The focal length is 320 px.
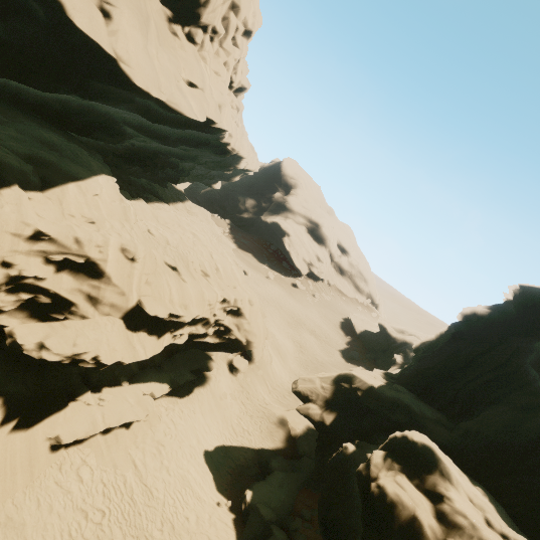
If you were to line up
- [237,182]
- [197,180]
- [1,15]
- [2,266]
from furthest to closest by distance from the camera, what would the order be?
[237,182], [197,180], [2,266], [1,15]

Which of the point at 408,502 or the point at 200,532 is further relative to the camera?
the point at 200,532

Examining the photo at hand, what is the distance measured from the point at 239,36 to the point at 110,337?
16270 mm

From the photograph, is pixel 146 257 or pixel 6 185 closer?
pixel 6 185

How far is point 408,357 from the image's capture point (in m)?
36.9

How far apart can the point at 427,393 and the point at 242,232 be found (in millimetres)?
51631

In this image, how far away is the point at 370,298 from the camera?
73.0m

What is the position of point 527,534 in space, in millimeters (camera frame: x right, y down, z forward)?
(8653, 8887, 9965)

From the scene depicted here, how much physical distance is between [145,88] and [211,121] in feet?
14.9

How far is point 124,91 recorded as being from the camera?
10930 millimetres

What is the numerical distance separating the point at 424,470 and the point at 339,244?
65056 mm

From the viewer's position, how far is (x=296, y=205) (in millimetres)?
70535

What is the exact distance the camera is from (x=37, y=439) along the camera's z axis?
11.9 m

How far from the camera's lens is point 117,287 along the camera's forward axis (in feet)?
44.2

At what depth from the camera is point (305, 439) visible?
2165 centimetres

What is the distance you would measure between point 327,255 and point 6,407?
60357mm

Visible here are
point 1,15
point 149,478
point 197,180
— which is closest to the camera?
point 1,15

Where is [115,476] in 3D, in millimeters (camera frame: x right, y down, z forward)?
(-6252, 8413, 13182)

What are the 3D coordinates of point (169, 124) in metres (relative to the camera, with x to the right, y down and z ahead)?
(-4.04, -5.90, 13.61)

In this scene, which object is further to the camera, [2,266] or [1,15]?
[2,266]

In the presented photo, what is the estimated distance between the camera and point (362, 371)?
20550mm

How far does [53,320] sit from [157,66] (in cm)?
973

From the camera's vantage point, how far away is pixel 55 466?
477 inches
